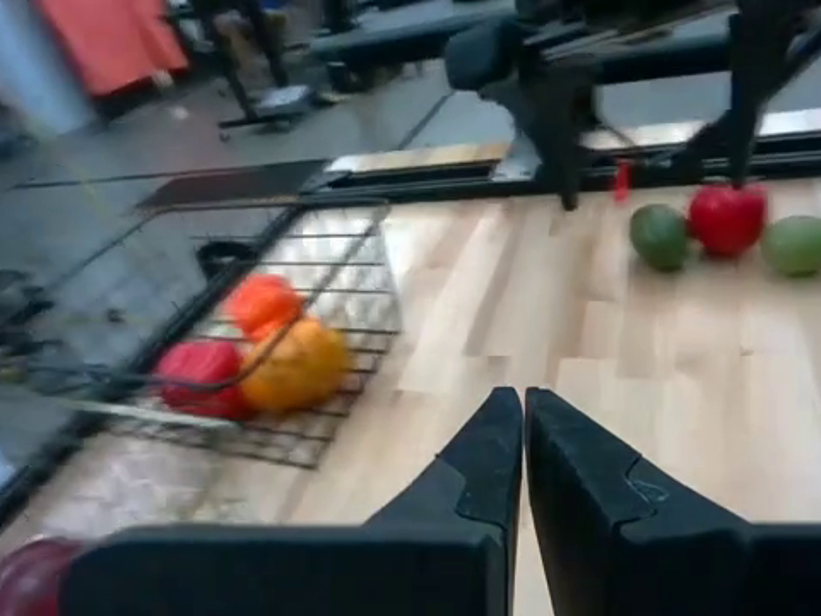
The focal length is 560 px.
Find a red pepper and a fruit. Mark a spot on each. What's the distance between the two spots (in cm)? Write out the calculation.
Red pepper: pixel (727, 214), depth ≈ 47.1 cm
Fruit: pixel (659, 228), depth ≈ 48.7 cm
Difference across the image ≈ 5.5 cm
Depth difference = 48.7 - 47.1 = 1.6 cm
Total distance = √(difference across the image² + depth difference²) = √(5.5² + 1.6²) = 5.7 cm
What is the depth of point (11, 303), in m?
2.626
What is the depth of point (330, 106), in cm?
409.6
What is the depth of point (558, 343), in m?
0.460
